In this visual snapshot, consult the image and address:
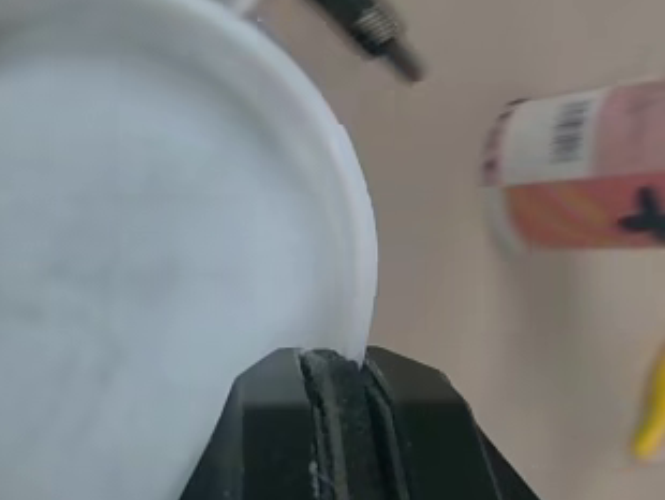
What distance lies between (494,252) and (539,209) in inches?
1.12

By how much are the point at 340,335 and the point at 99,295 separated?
0.03m

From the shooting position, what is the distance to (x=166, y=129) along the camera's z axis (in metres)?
0.10

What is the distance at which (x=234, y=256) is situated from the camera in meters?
0.10

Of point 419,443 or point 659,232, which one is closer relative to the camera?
point 419,443

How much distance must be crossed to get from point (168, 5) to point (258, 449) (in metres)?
0.05

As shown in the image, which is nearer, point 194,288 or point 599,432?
point 194,288

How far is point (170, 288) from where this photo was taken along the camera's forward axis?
0.10 m

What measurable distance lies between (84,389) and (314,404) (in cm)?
3.2

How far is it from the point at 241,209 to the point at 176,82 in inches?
0.67

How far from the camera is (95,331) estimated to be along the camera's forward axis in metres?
0.10

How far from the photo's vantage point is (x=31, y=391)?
92mm

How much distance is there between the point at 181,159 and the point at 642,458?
40.2 cm

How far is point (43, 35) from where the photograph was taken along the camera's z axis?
8.8cm

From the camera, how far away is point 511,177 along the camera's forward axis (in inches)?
13.64

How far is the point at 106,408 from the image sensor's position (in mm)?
96

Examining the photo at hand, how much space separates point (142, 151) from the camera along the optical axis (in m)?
0.10

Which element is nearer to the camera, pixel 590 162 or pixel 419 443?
pixel 419 443

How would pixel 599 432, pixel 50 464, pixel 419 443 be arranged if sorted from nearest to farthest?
pixel 419 443 → pixel 50 464 → pixel 599 432

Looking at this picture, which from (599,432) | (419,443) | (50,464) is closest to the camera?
(419,443)

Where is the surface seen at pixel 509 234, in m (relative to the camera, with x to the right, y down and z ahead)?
(0.074, -0.006, 0.362)

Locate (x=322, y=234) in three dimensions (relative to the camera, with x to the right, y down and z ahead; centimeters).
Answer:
(-0.1, -0.2, 10.8)

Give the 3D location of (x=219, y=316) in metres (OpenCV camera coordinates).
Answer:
(-0.014, 0.008, 0.103)
